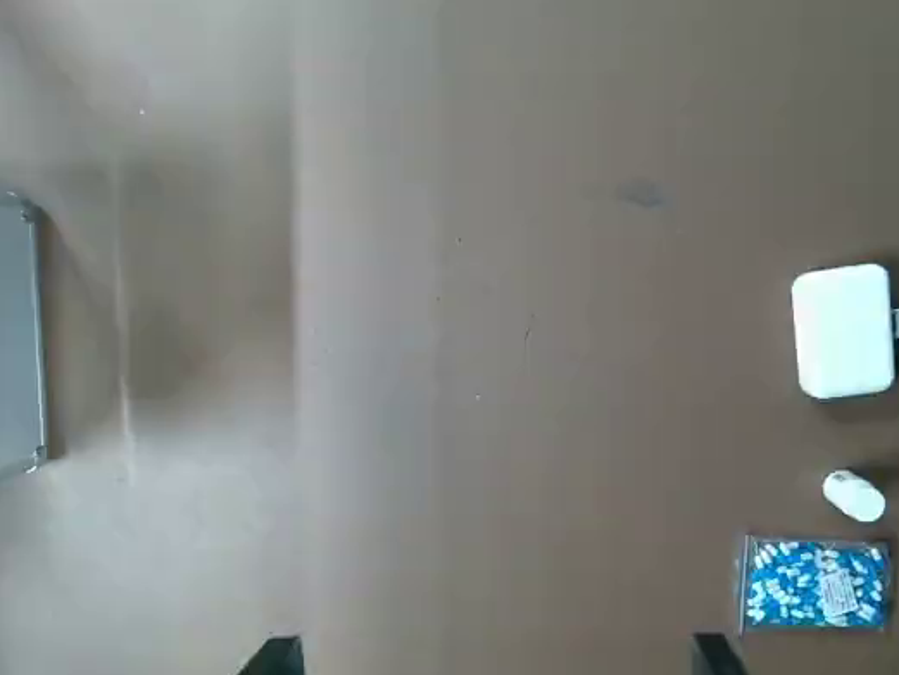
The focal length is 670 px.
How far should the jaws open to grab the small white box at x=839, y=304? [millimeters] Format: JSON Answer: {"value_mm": 77}
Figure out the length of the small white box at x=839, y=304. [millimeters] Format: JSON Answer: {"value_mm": 109}
